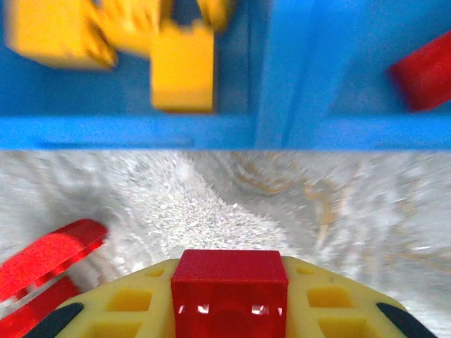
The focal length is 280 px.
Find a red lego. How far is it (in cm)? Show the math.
Position in the image: (229, 293)
Edge pixels: (172, 293), (286, 293)
Size in the image = 286 − 172 = 114 px
Actual size ≈ 2.9 cm
Distance from the camera = focal length × actual size / size in the image = 280 × 2.9 / 114 = 7.1 cm
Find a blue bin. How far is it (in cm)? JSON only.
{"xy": [306, 84], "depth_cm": 8.2}
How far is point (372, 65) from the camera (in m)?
0.165
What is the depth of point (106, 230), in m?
0.183
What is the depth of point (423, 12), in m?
0.161
